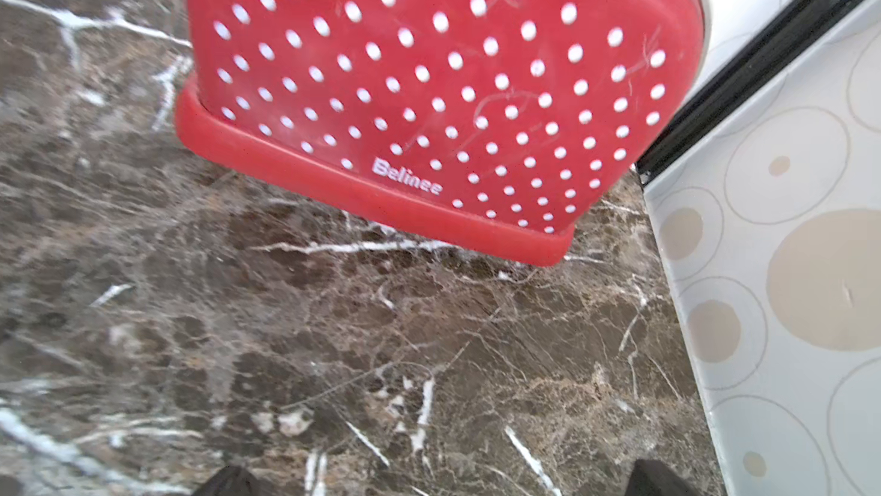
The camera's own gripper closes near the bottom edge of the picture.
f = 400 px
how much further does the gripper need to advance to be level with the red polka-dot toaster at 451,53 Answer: about 14.1 centimeters
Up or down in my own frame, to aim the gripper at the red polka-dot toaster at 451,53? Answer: up
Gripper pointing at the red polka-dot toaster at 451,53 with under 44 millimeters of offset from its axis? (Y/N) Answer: N
